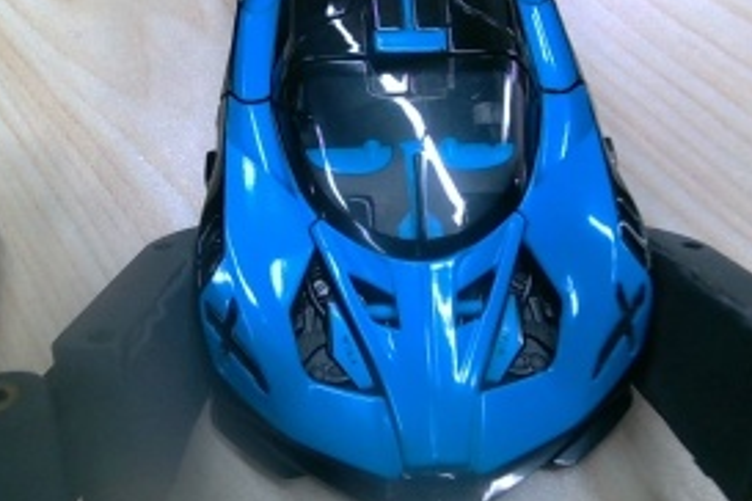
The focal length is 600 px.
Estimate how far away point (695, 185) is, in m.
0.122
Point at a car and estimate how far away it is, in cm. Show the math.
Position in the image: (422, 249)
Edge pixels: (205, 206), (632, 206)
Size in pixels = 632 - 205 = 427 px
Actual size ~ 5.7 cm
Distance = focal length * actual size / size in pixels = 600 * 5.7 / 427 = 8.0 cm
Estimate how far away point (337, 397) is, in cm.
7.1
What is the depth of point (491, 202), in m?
0.077
